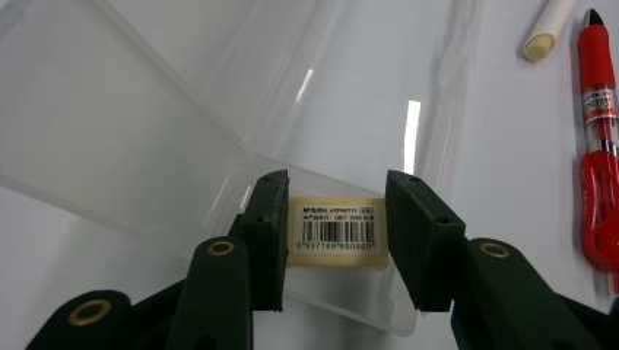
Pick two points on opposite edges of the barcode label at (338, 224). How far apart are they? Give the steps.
Actual size ~ 1.8 cm
Endpoints: (338, 264), (339, 198)
Apparent size = sqrt((339 - 338)**2 + (264 - 198)**2) = 66 px
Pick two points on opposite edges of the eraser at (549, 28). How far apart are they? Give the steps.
Actual size ~ 1.2 cm
Endpoints: (538, 22), (560, 34)
Apparent size = sqrt((560 - 538)**2 + (34 - 22)**2) = 25 px
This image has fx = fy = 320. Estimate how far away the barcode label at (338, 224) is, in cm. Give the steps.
Depth = focal length * actual size / apparent size = 320 * 1.8 / 66 = 8.7 cm
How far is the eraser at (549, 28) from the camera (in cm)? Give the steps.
Depth = focal length * actual size / apparent size = 320 * 1.2 / 25 = 15.4 cm
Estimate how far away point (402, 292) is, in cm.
12.0
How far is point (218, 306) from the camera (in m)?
0.05
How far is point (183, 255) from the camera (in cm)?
12.0
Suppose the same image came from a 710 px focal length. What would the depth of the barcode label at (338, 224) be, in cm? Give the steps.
Depth = focal length * actual size / apparent size = 710 * 1.8 / 66 = 19.4 cm
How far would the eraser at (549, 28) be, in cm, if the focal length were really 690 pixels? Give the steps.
Depth = focal length * actual size / apparent size = 690 * 1.2 / 25 = 33.1 cm
